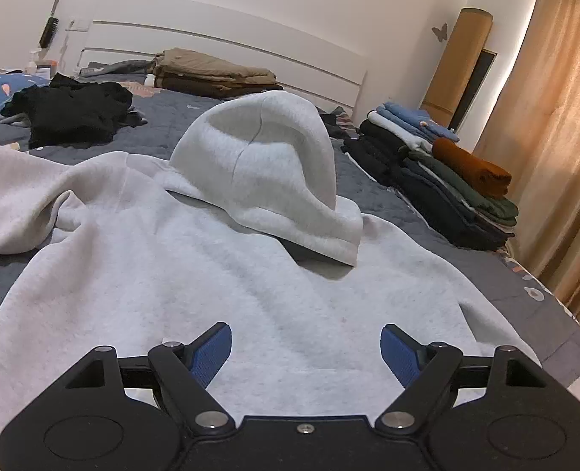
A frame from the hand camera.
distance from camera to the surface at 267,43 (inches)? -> About 62.2 in from the camera.
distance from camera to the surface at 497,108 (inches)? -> About 59.4 in from the camera.
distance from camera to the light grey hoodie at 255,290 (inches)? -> About 12.0 in from the camera.
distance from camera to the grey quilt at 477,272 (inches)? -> About 24.8 in from the camera.
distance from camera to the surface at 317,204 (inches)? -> About 14.8 in from the camera.
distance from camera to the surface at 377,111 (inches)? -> About 42.5 in from the camera.
